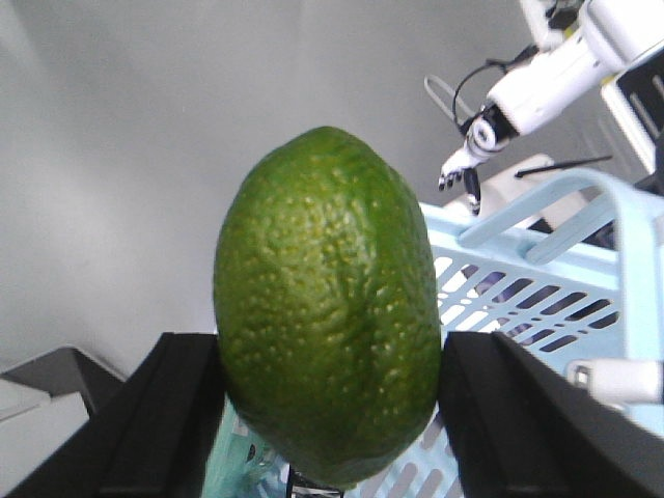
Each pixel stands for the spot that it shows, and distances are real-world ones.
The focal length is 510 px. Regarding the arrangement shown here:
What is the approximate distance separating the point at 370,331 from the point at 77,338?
1.11 m

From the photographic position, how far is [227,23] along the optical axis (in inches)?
61.51

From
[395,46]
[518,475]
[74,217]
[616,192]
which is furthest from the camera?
[395,46]

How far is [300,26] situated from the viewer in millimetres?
1631

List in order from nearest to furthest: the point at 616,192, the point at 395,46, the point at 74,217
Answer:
1. the point at 616,192
2. the point at 74,217
3. the point at 395,46

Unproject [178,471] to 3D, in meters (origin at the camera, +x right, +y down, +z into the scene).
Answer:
(-0.023, 0.037, 0.079)

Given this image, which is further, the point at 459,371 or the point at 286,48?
the point at 286,48

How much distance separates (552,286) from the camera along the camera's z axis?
0.32 m

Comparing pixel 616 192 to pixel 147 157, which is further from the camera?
pixel 147 157

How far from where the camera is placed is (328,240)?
0.10 m

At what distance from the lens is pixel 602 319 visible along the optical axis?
0.34 m

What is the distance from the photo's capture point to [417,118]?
1.61 meters

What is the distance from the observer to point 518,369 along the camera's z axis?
0.10 m

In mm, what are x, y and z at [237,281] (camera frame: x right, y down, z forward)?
(-20, 11, 110)

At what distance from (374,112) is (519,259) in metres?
1.33

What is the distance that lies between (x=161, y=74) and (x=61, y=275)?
62.1cm

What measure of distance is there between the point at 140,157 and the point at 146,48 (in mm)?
367

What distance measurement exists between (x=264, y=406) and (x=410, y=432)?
33mm

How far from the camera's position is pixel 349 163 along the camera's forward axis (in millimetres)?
113

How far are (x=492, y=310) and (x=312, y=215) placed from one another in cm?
30.0

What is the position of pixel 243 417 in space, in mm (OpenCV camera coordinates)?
(-20, 43, 117)

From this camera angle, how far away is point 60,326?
106.4 centimetres

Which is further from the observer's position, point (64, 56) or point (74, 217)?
point (64, 56)
